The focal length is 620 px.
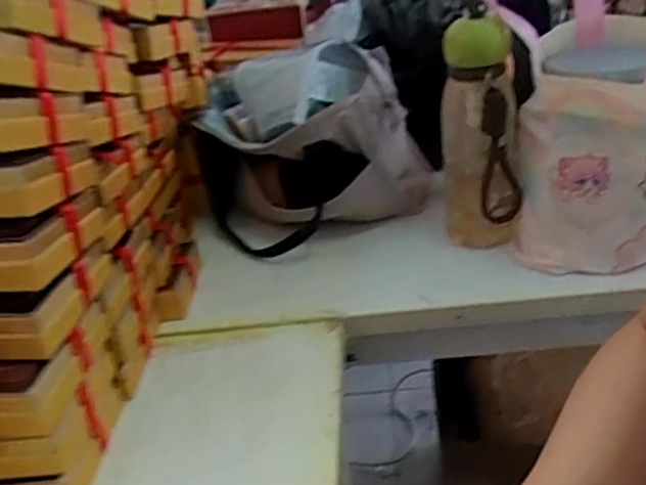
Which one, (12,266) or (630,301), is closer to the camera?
(12,266)

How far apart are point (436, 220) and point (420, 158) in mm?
118

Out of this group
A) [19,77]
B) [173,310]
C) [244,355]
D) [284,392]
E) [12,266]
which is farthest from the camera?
[173,310]

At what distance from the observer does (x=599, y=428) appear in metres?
0.368

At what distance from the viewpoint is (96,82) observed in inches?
20.78

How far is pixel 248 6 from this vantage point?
3.263 ft

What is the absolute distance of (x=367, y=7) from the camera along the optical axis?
2.694ft

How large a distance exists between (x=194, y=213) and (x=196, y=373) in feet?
0.924

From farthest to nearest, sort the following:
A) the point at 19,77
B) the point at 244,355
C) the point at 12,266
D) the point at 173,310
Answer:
1. the point at 173,310
2. the point at 244,355
3. the point at 19,77
4. the point at 12,266

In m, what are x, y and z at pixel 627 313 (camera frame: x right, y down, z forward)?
(0.279, 0.065, 0.572)

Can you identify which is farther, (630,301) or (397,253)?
(397,253)

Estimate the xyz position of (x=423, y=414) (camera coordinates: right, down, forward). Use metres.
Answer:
(0.236, 0.404, 1.461)

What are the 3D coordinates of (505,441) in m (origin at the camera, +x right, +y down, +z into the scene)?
(0.279, 0.304, 0.953)

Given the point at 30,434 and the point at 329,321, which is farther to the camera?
the point at 329,321

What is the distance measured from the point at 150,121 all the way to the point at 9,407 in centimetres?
33.8

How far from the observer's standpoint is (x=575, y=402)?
0.400 metres

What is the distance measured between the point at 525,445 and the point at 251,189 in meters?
0.575

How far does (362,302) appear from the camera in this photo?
0.592 m

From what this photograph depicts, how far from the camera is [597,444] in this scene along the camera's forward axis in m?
0.359

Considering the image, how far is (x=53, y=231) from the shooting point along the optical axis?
40.8 centimetres

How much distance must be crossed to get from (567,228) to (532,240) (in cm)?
3.8

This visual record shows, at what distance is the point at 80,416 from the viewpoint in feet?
1.415

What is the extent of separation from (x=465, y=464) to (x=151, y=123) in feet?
2.192
